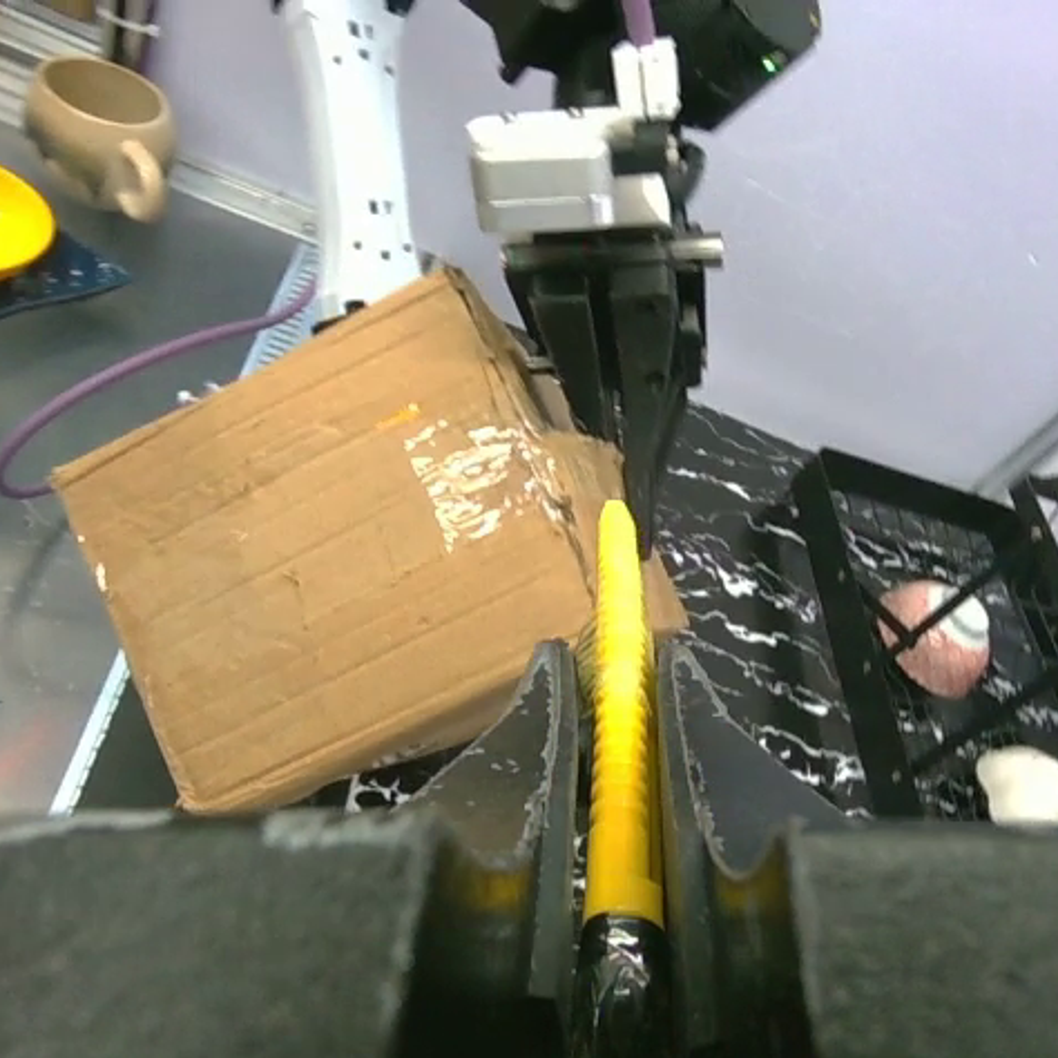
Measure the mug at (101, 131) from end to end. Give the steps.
Actual size ≈ 10.8 cm
Edges: (80, 197), (123, 68)
Size in the image = √((123 - 80)² + (197 - 68)²) = 136 px
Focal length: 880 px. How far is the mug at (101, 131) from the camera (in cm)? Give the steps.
Depth = focal length · actual size / size in the image = 880 · 10.8 / 136 = 69.9 cm
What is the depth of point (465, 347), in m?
0.315
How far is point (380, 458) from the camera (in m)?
0.314
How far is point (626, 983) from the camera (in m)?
0.089
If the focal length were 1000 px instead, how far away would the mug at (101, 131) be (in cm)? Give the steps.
Depth = focal length · actual size / size in the image = 1000 · 10.8 / 136 = 79.4 cm
